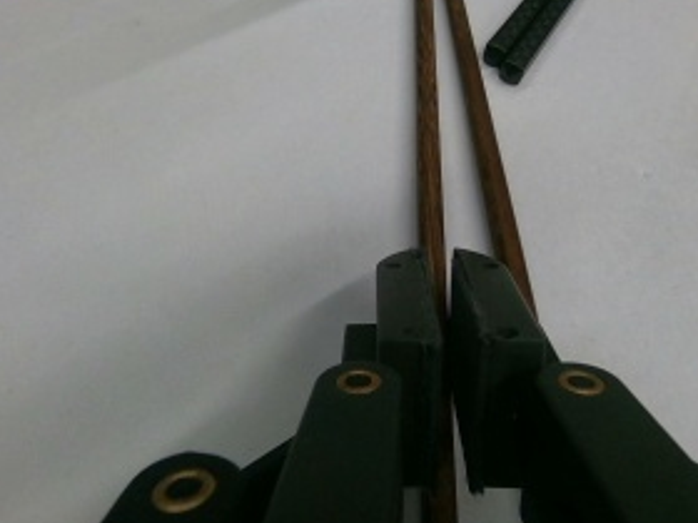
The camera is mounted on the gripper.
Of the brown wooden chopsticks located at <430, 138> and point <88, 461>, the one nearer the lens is point <88, 461>.
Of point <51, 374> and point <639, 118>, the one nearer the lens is point <51, 374>.
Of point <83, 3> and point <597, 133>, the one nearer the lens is point <597, 133>.
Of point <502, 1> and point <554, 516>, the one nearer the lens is point <554, 516>.
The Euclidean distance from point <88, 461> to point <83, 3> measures five inches.
